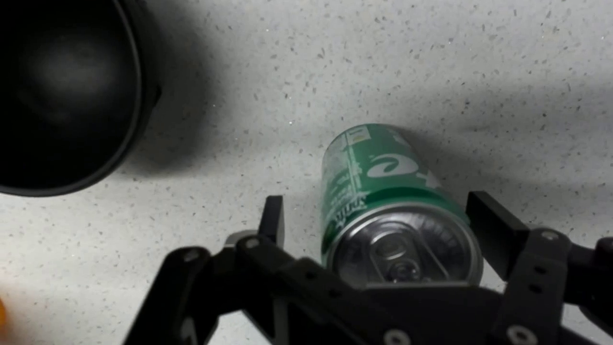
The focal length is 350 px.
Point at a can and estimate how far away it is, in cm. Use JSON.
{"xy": [399, 240], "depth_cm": 12.5}
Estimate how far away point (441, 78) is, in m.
0.197
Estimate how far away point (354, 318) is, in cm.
7.4
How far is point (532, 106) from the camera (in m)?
0.201
